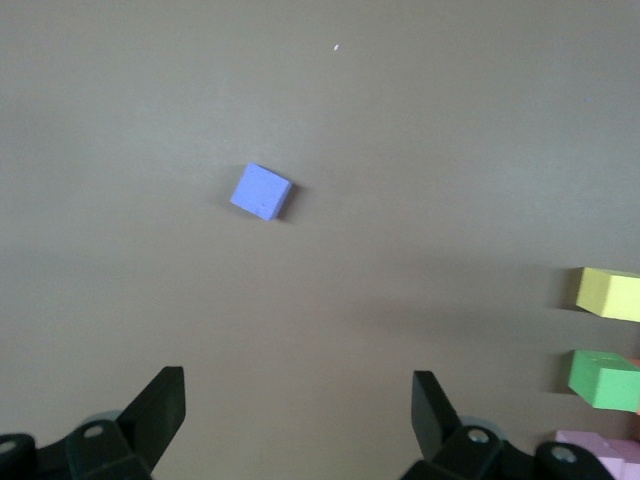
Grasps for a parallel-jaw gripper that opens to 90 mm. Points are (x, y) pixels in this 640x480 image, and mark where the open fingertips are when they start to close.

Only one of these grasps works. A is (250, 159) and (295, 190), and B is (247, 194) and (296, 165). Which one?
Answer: A

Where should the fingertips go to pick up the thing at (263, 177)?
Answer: [[255, 160], [271, 222]]

